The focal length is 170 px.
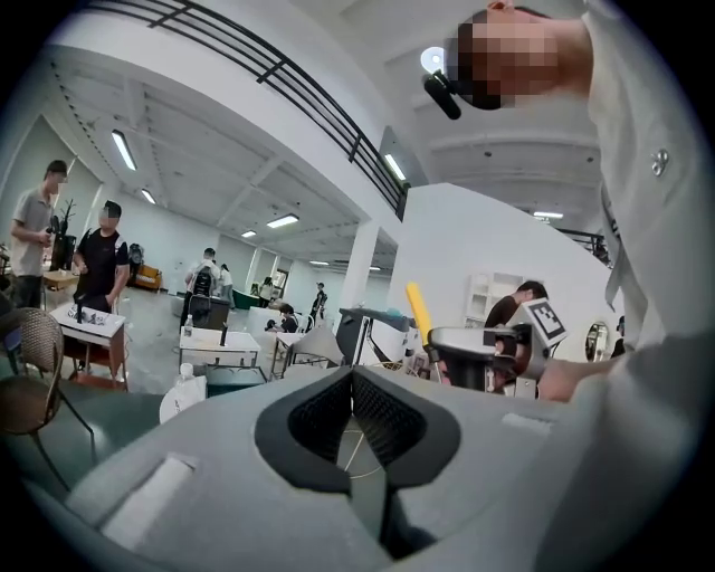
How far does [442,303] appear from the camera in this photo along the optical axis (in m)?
2.401

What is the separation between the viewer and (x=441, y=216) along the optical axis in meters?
2.741

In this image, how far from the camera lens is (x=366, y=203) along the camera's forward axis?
7.445 feet

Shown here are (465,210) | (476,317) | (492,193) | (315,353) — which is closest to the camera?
(315,353)

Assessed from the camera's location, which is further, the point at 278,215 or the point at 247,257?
the point at 247,257

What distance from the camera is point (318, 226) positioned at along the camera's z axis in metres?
3.828

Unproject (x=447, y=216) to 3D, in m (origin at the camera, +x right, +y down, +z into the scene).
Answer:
(1.683, -1.202, 2.676)

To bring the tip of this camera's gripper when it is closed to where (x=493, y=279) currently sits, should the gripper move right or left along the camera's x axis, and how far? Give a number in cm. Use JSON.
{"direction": "right", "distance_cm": 188.5}

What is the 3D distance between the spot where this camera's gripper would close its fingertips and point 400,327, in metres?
1.570

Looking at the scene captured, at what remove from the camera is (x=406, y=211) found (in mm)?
3233

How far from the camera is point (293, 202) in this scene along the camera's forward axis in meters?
2.896

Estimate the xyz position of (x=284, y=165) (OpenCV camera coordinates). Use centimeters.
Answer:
(-93.3, -158.3, 190.8)

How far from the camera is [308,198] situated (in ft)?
8.747

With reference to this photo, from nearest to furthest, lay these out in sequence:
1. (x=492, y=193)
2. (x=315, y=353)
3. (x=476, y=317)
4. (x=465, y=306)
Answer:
(x=315, y=353), (x=476, y=317), (x=465, y=306), (x=492, y=193)

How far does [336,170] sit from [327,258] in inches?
149.15

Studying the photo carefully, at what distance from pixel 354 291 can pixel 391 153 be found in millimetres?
4443

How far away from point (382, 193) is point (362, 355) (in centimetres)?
274.2

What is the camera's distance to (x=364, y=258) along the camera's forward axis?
238.2 cm

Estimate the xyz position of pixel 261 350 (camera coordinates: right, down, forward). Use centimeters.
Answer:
(-184.0, 135.5, 301.2)

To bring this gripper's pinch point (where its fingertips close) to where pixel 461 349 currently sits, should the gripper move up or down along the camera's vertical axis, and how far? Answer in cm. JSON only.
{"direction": "down", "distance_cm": 2.3}

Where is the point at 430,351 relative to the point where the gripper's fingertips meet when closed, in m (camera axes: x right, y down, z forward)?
(0.092, 0.035, 0.088)

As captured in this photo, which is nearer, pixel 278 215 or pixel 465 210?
pixel 465 210

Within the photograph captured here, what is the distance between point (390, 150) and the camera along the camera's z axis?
13.233 feet

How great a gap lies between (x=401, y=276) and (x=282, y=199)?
260.8 centimetres

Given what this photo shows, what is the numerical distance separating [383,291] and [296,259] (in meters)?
3.338

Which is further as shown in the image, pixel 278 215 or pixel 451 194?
pixel 278 215

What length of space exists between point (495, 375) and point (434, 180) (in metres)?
5.904
